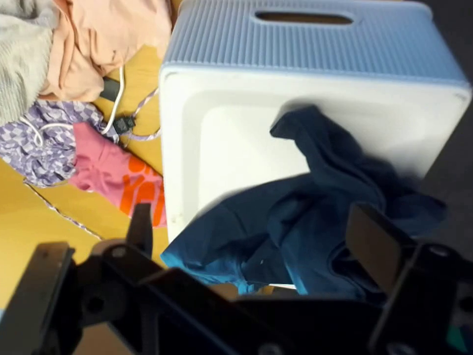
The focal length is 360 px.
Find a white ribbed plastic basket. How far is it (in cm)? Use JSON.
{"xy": [247, 143], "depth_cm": 37.8}
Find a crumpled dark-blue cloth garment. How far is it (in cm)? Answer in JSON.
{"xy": [306, 211], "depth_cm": 40.1}
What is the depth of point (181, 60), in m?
0.327
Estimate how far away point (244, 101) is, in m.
0.340
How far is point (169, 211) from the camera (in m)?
0.481
